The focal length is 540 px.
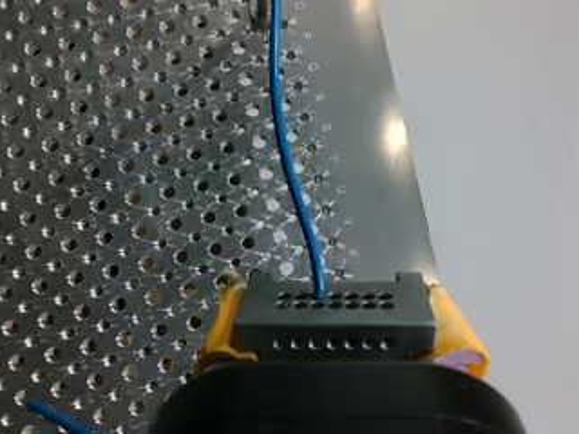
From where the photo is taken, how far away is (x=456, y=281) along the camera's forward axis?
338 millimetres

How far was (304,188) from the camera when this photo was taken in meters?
0.334

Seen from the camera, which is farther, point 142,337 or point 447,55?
point 447,55

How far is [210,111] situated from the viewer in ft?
1.108

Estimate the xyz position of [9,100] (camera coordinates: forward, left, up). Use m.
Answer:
(0.335, 0.163, 0.068)

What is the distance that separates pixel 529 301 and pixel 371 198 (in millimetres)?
122

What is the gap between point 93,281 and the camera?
1.060 feet

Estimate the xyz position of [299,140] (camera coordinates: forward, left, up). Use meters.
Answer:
(0.338, -0.006, 0.047)

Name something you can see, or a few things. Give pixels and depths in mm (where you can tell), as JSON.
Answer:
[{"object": "black connector", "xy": [335, 313]}, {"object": "perforated table", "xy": [75, 181], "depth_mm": 330}, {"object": "blue cable", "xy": [288, 163]}]

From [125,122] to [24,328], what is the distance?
0.432ft

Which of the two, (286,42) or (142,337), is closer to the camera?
(142,337)

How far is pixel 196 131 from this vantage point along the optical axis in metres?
0.336

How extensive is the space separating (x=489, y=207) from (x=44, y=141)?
0.901 ft

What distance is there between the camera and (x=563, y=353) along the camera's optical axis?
1.107ft

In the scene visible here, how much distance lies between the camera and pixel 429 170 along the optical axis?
34.4 cm

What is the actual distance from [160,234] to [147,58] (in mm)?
107

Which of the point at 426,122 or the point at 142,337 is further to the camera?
the point at 426,122

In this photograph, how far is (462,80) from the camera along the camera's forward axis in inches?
13.82
